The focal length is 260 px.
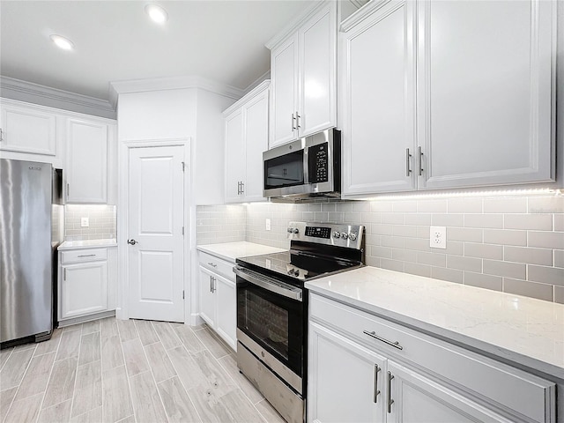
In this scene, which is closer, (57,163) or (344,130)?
(344,130)

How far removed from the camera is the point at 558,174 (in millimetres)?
892

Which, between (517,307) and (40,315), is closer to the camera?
(517,307)

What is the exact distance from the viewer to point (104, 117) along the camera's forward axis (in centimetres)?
349

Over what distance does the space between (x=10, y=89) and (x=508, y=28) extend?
4.48 meters

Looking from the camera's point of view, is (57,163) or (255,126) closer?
(255,126)

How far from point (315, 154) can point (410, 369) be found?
1236 mm

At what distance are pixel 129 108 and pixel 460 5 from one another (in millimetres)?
3138

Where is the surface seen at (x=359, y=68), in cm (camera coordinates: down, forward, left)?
(-83, 150, -45)

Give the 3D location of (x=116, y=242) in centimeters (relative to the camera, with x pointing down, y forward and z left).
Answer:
(37, 307, 197)

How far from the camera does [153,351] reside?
2344mm

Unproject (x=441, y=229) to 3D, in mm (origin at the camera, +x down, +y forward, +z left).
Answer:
(102, 1453, -902)

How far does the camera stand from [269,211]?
112 inches

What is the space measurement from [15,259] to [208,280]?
5.75 feet

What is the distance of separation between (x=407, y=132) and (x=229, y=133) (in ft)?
6.81

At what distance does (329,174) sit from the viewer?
160cm

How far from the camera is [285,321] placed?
5.12 ft

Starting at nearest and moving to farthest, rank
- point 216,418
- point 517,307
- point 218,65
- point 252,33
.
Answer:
point 517,307 → point 216,418 → point 252,33 → point 218,65

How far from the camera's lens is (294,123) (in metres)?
1.90

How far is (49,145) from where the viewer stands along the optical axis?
2.87 meters

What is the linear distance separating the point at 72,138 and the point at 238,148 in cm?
200

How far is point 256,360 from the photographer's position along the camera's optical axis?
182 centimetres

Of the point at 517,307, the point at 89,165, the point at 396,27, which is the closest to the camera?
the point at 517,307
